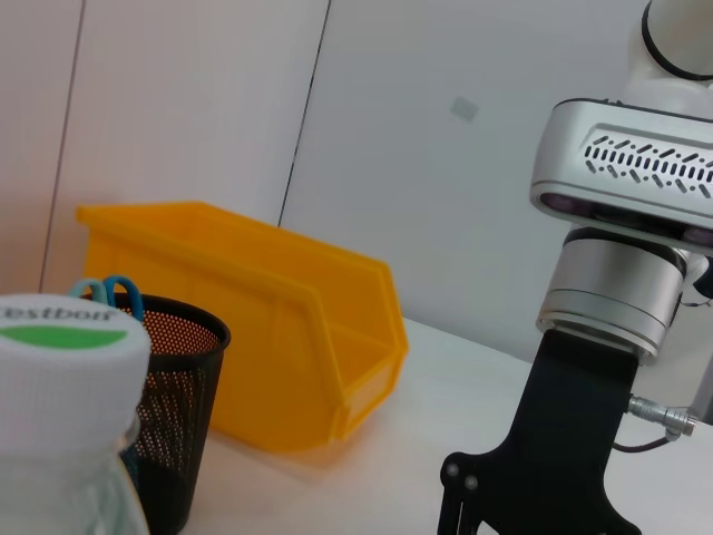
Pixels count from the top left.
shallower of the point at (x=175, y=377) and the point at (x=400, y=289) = point at (x=175, y=377)
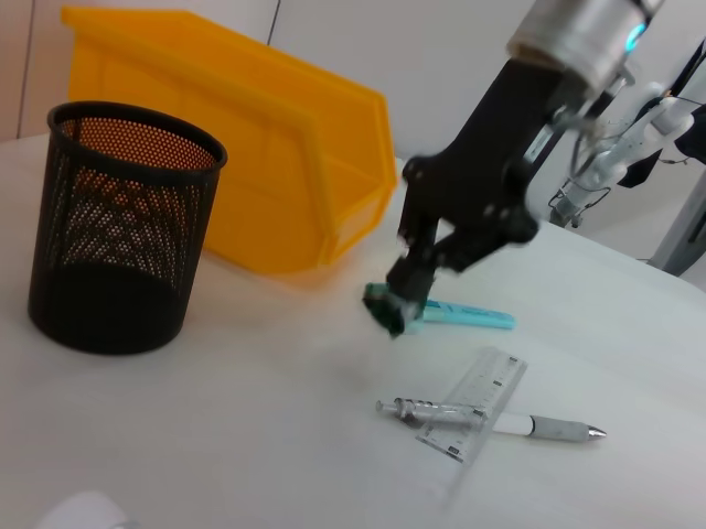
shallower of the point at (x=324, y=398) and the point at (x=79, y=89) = point at (x=324, y=398)
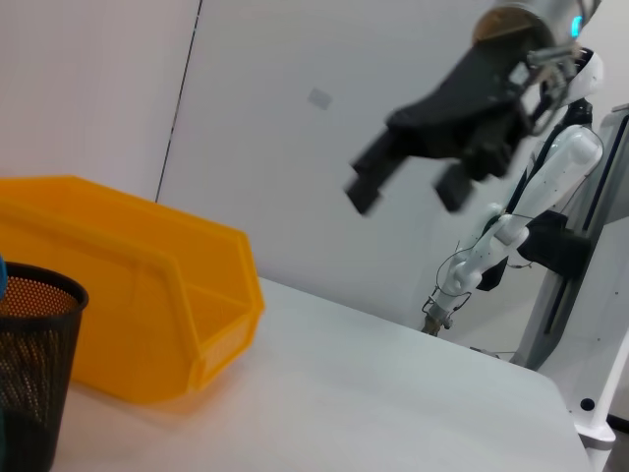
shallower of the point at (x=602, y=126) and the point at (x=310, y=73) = point at (x=310, y=73)
